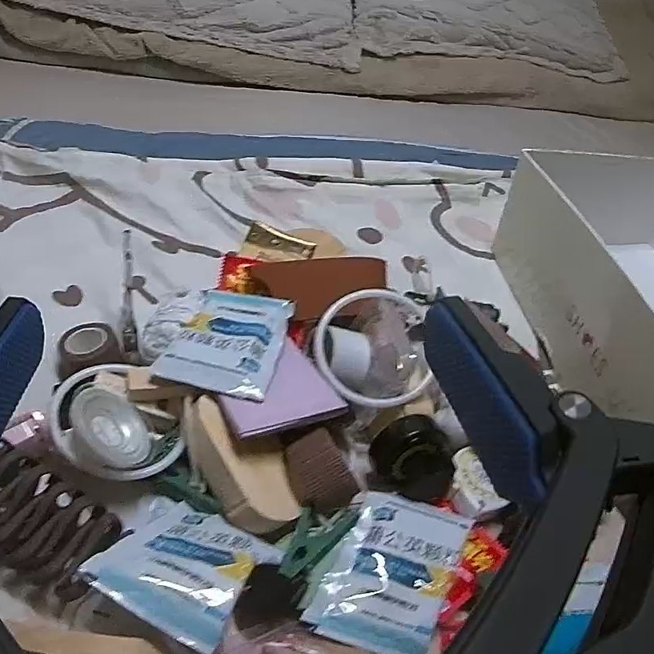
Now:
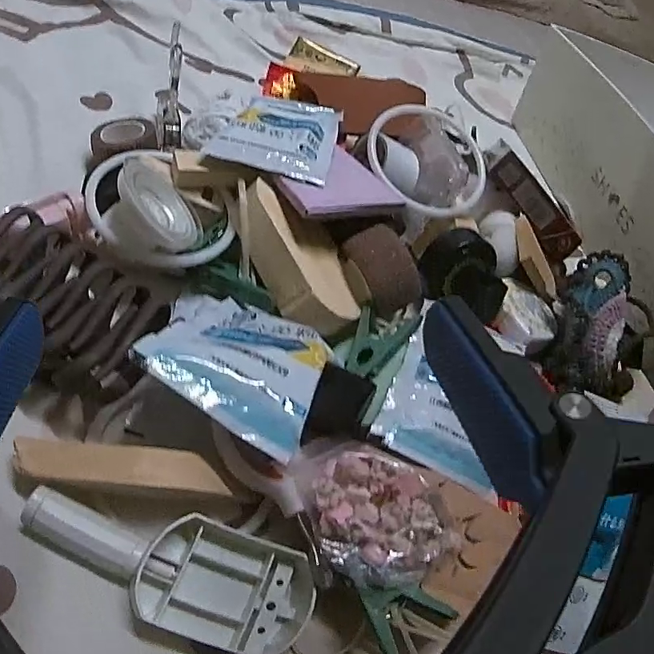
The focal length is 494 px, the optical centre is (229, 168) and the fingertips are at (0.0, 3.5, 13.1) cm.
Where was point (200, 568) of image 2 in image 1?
out of view
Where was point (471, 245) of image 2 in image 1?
[420, 433]
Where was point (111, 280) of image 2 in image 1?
[72, 498]
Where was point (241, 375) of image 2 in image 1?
[174, 586]
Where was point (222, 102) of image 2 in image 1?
[180, 301]
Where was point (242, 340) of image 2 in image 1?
[179, 553]
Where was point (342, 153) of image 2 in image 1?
[290, 349]
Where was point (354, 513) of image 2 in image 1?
out of view
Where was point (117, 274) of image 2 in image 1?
[77, 493]
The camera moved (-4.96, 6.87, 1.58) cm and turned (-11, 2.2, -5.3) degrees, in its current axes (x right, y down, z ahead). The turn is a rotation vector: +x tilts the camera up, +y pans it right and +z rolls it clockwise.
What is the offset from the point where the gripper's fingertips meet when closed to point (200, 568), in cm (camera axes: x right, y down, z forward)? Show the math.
Match in image 1: out of view, so can't triangulate
Depth ≈ 13.3 cm
Right of the camera ≈ -1.1 cm
Down from the camera ≈ 14.3 cm
Offset = (right, down, depth) - fingertips = (-1.1, 14.3, 13.3) - (0.0, 3.5, 13.1) = (-1.1, 10.8, 0.2) cm
Is that point where the fingertips would close? no
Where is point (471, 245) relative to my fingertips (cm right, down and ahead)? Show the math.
Match in image 1: (420, 433)
Lens distortion: significant, but it mostly cancels in the depth
Corrected for the turn = (420, 433) rotated by (11, -2.2, 5.3) degrees = (366, 332)
Shift in x = 366 - 471 = -105 px
Pixels from centre = 366 - 229 = 137 px
Depth = (focal length · move right - pixels from centre · move ahead) / shift = (494 · (-4.96) - 137 · 1.58) / (-105) = (-2450.24 - 216.46) / (-105) = -2666.7 / (-105) = 25.4 cm
Right of the camera ≈ 13.7 cm
Down from the camera ≈ 4.4 cm
Offset = (right, down, depth) - fingertips = (13.7, 4.4, 25.4) - (0.0, 3.5, 13.1) = (13.7, 0.9, 12.3) cm
Is that point where the fingertips would close? no
